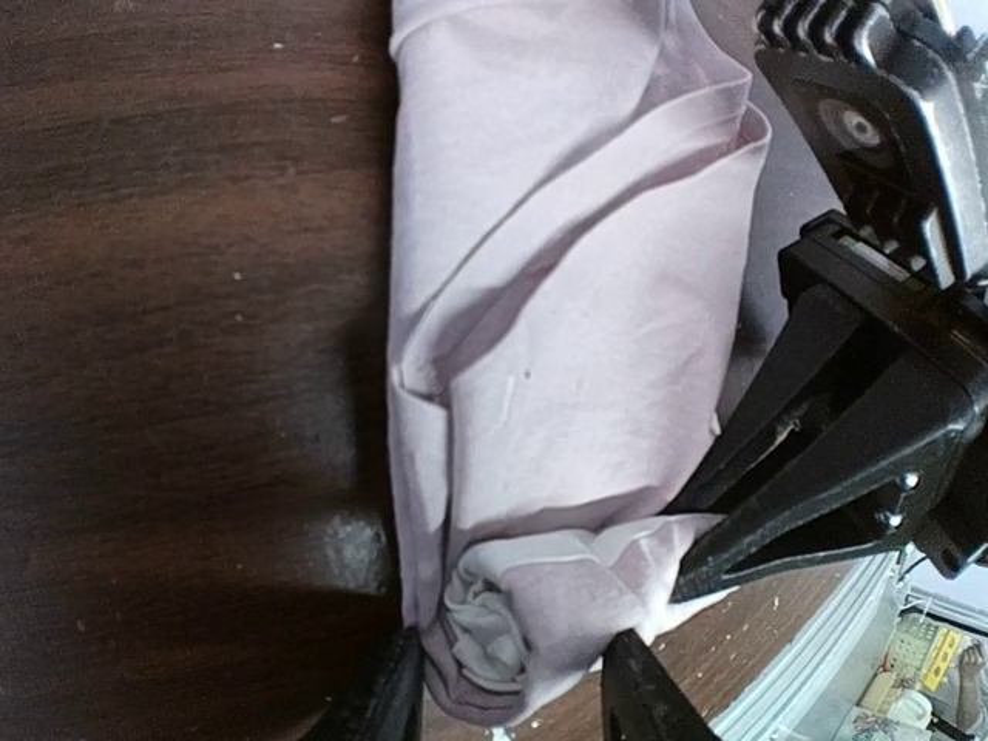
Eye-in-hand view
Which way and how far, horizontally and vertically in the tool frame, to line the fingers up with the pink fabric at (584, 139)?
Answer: It's 1.4 centimetres right and 9.1 centimetres up in the gripper's frame.
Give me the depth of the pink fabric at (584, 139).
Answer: Somewhere near 9.8 centimetres.
